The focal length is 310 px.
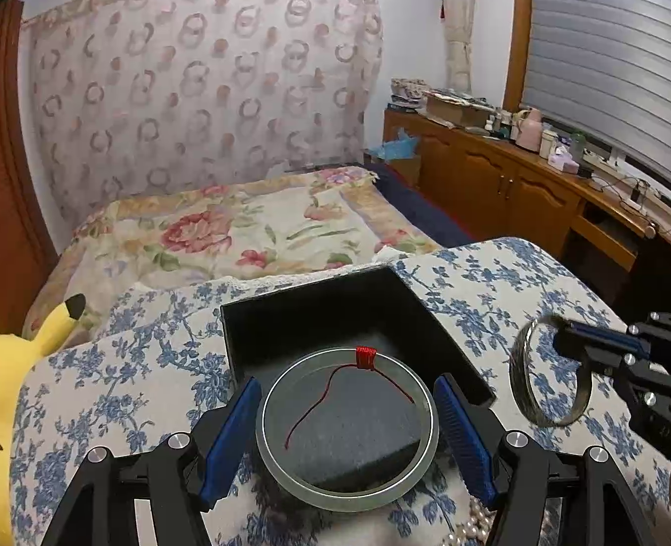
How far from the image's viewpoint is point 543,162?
3.805ft

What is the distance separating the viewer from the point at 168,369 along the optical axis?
21.3cm

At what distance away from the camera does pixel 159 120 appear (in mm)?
1458

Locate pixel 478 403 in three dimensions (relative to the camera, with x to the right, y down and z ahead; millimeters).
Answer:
(83, 75, 152)

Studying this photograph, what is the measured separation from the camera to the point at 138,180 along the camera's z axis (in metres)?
1.594

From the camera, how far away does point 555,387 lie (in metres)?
0.201

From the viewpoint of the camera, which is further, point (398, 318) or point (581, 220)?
point (581, 220)

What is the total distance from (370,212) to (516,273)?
772 millimetres

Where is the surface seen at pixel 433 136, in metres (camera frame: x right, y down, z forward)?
(0.580, -0.837, 1.660)

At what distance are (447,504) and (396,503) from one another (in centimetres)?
3.3

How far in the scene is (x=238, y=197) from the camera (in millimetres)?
1154

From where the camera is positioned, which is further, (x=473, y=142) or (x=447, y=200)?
(x=447, y=200)

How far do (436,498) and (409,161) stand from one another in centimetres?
185.3

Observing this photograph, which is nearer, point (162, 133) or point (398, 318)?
point (398, 318)

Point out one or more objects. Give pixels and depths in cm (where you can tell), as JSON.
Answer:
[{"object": "silver bangle", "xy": [523, 375]}, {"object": "pale green jade bangle", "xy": [268, 445]}, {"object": "blue-flowered cloth", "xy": [498, 281], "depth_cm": 31.7}, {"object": "open black box", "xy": [300, 311], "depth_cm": 21.5}, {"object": "wooden cabinet", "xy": [523, 182], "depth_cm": 118.6}]

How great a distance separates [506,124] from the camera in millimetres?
1464

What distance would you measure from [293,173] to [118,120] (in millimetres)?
1267

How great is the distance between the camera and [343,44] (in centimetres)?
158.9
